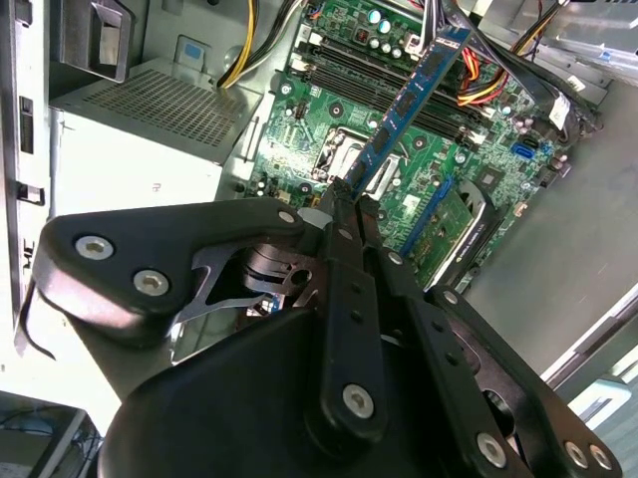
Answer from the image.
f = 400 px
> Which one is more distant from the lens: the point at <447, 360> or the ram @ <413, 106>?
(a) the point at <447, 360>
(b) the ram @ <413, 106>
(b) the ram @ <413, 106>
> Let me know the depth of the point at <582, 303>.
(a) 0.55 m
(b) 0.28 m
(b) 0.28 m
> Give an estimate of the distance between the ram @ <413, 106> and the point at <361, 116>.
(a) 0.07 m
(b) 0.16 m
(b) 0.16 m
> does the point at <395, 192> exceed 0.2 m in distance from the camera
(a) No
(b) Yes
(b) Yes
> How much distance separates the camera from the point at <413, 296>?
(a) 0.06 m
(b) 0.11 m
(b) 0.11 m
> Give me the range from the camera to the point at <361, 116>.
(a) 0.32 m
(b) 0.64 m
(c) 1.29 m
(a) 0.32 m
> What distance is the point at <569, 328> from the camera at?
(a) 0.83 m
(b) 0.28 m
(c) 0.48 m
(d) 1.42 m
(b) 0.28 m
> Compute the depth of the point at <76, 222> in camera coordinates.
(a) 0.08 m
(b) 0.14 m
(a) 0.08 m
